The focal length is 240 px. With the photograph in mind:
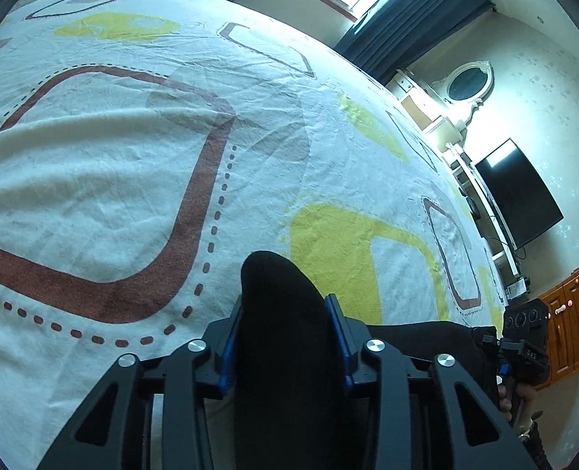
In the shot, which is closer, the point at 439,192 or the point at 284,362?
the point at 284,362

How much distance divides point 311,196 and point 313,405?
164 millimetres

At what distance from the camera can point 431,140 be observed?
197.1 centimetres

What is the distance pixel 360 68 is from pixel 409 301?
3.127 meters

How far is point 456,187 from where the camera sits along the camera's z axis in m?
0.874

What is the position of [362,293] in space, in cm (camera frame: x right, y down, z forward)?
(5.8, 4.6, 18.0)

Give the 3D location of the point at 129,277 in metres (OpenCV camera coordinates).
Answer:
(-0.078, 0.020, 0.097)

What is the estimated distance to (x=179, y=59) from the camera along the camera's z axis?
0.216 meters

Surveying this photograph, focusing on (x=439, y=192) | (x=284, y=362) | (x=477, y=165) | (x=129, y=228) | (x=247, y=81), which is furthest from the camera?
(x=477, y=165)

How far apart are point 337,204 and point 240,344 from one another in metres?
0.163

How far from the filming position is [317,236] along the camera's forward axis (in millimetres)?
185

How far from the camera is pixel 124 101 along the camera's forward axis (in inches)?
5.61

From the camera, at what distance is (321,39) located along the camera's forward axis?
2.107 m

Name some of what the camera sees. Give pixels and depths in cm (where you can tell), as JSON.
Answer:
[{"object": "wooden cabinet", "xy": [568, 323]}, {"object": "white sheet", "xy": [132, 164], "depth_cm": 12.5}, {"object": "black pants", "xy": [284, 339], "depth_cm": 9.2}, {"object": "black TV", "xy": [517, 195]}, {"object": "black fabric", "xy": [424, 331]}]

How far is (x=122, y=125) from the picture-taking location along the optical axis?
0.132 metres

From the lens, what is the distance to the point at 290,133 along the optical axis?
0.803 ft

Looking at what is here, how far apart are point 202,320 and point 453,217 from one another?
2.069 feet

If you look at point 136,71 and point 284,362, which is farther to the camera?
point 136,71
